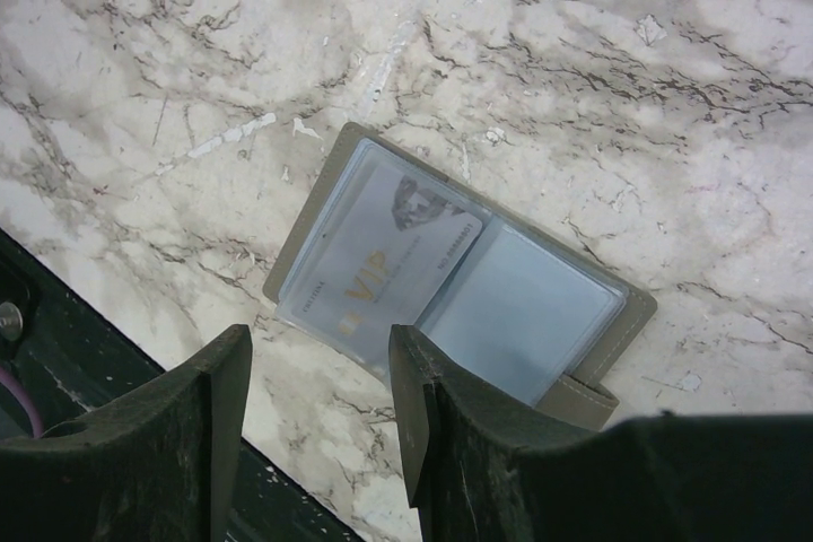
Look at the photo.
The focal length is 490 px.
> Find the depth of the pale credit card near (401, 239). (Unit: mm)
223 mm, roughly.
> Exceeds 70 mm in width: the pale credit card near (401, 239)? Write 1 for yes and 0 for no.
0
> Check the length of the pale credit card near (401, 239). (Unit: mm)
Maybe 88 mm.
